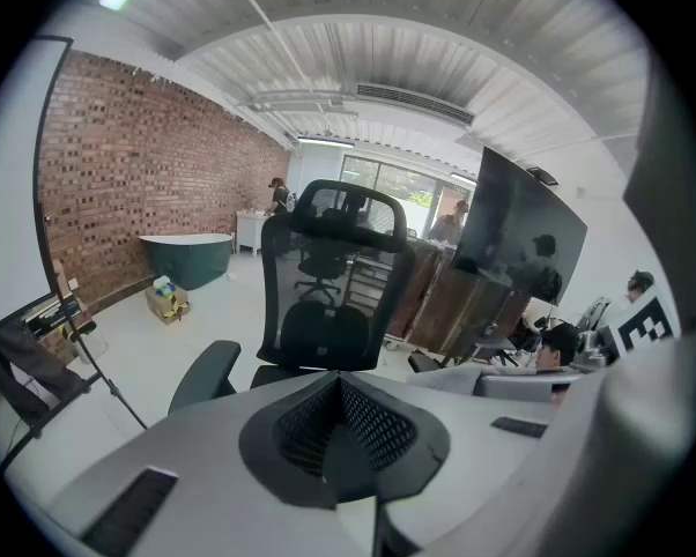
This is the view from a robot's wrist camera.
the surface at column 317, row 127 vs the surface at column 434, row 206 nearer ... The surface at column 317, row 127.
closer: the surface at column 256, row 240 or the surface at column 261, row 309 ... The surface at column 261, row 309.
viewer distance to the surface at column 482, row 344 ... 0.9 m.
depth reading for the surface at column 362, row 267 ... 0.6 m.
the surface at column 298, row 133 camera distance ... 3.2 m.
